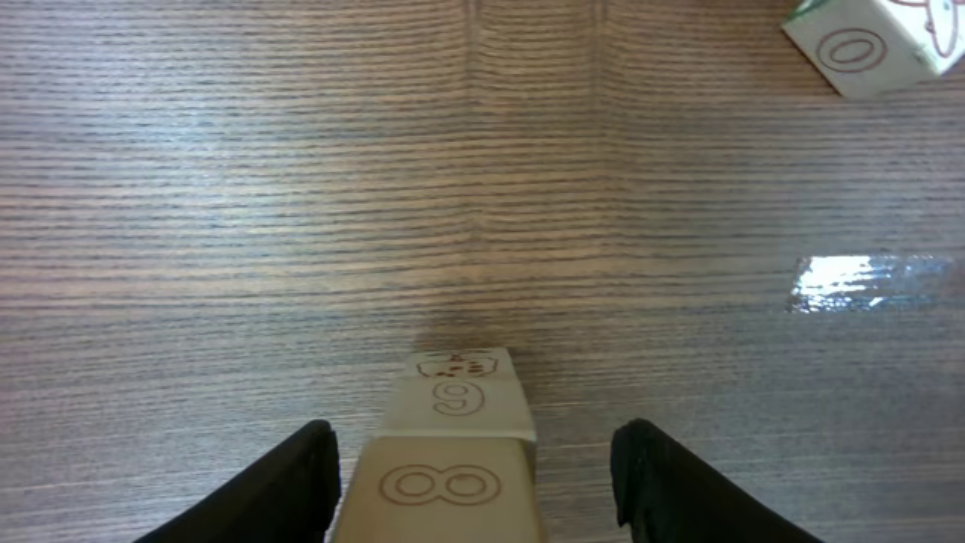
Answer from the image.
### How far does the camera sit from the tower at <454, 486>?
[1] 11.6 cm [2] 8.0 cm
2

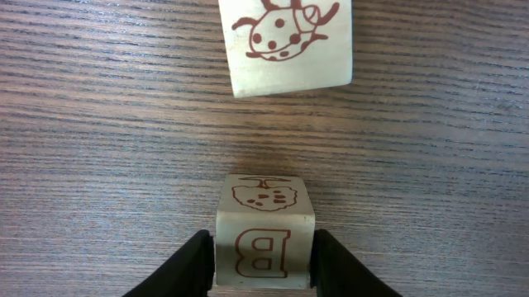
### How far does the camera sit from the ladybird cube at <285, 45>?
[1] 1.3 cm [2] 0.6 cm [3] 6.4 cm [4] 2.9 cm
3

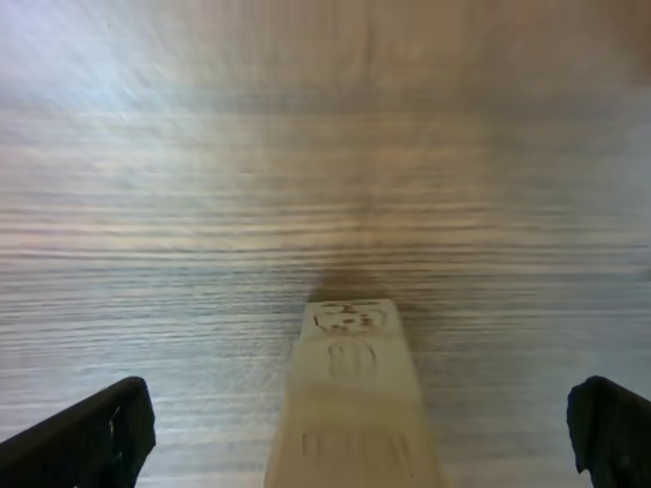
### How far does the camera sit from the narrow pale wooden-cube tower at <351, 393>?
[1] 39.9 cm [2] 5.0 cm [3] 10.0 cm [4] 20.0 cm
3

